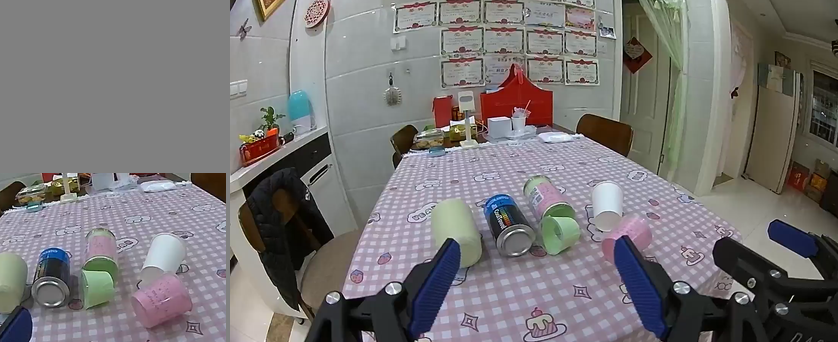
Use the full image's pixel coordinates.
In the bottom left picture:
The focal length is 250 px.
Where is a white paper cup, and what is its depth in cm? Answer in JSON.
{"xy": [162, 258], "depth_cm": 41.6}
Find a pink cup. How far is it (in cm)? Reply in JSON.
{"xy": [162, 301], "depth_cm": 32.5}
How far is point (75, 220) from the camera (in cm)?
79.2
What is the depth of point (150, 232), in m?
0.646
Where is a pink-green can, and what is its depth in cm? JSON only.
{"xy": [101, 251], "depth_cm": 43.5}
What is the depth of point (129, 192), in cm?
101.8
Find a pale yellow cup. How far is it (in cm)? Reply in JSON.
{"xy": [7, 282], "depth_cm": 37.8}
